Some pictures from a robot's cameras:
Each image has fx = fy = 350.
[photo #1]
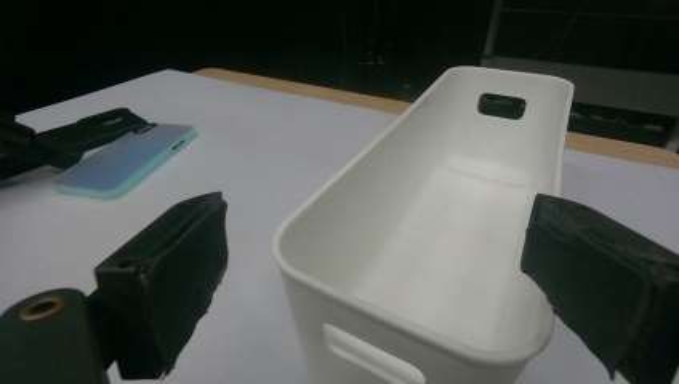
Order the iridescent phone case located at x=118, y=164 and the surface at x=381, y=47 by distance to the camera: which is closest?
The iridescent phone case located at x=118, y=164.

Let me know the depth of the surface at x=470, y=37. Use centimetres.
155.3 cm.

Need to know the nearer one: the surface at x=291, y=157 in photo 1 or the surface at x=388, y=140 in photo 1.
The surface at x=388, y=140 in photo 1.

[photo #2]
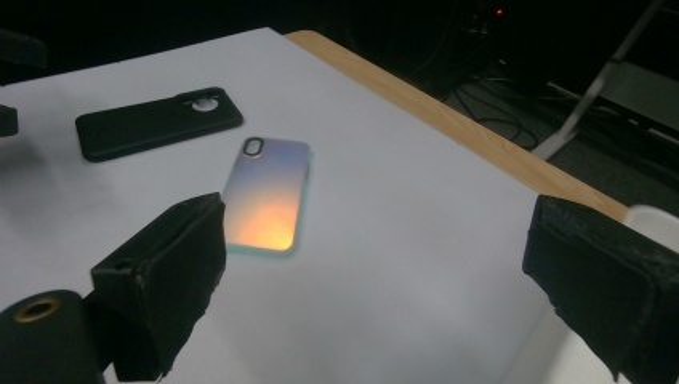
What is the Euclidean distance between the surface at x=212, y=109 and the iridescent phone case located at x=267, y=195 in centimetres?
15.0 cm.

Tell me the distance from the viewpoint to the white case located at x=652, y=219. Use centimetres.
23.9 cm.

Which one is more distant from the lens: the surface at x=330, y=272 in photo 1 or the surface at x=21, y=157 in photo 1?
The surface at x=21, y=157 in photo 1.

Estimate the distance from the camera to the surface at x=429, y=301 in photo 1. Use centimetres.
22.1 cm.

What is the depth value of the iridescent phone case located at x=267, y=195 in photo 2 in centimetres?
33.0 cm.

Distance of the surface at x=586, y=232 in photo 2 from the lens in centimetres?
7.1 cm.

